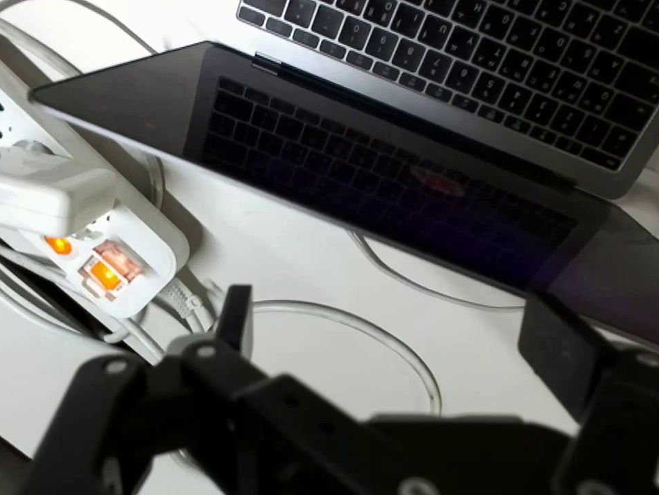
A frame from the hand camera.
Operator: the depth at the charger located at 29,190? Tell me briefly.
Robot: The camera is separated from the charger located at 29,190 by 10.0 inches.
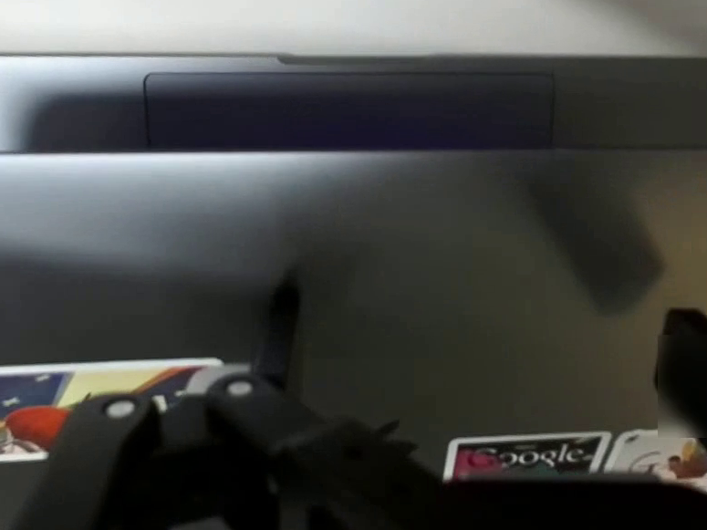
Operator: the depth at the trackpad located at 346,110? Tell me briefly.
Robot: The camera is separated from the trackpad located at 346,110 by 8.7 inches.
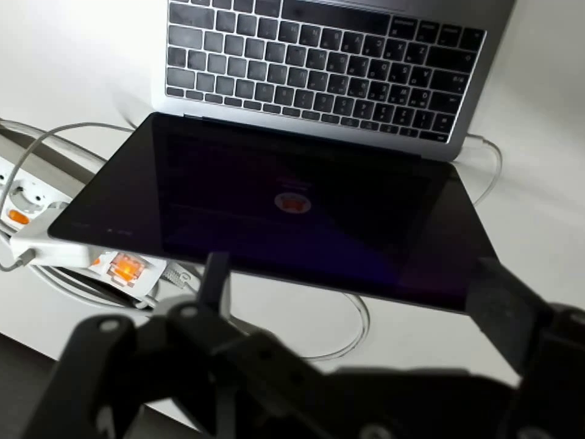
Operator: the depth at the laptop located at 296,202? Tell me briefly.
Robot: The camera is separated from the laptop located at 296,202 by 13.7 inches.
